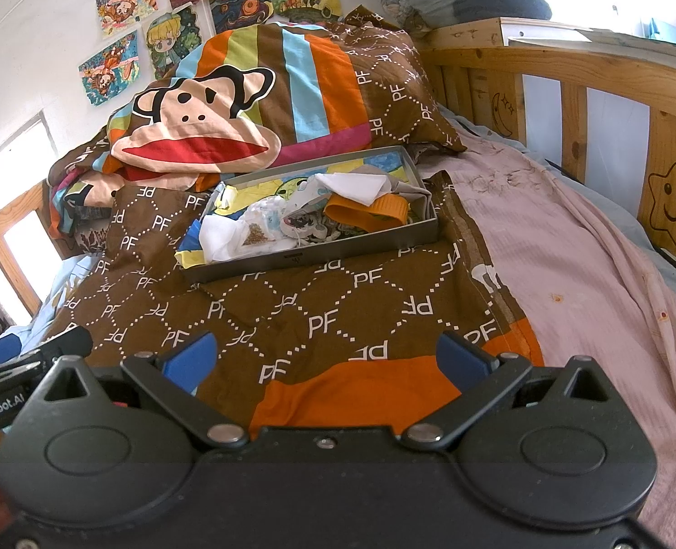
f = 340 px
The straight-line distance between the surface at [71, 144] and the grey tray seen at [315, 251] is 178.5cm.
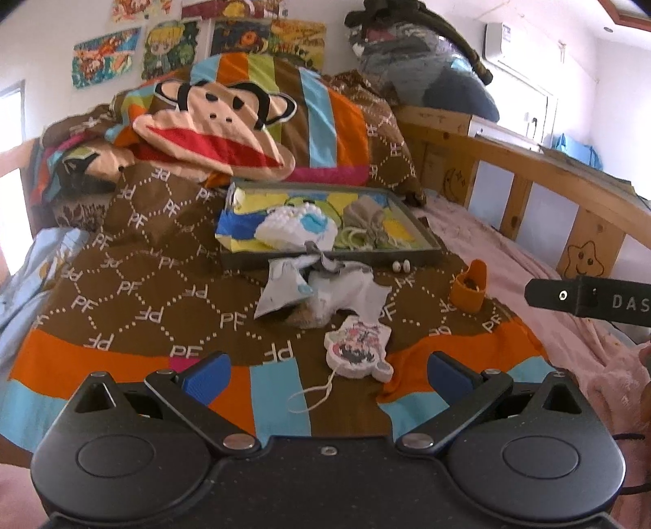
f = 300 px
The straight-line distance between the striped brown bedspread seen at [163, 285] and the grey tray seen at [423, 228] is 43.6cm.
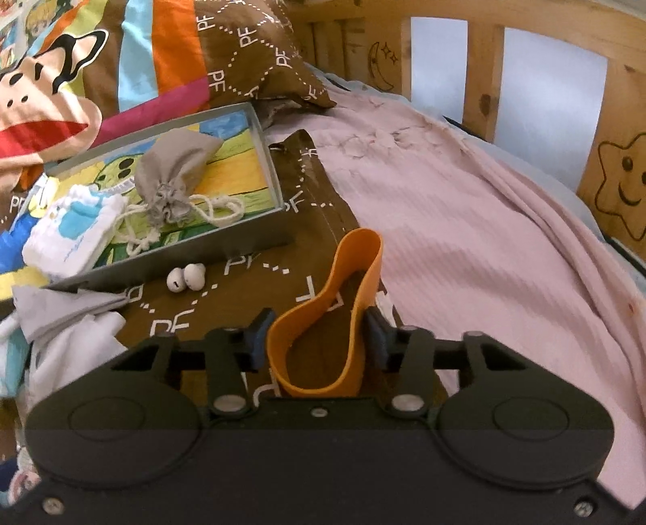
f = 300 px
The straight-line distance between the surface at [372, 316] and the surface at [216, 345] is 5.7cm.
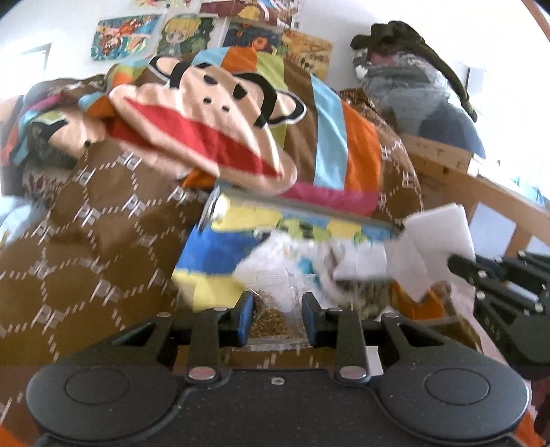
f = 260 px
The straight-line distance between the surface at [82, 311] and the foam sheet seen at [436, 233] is 34.6cm.
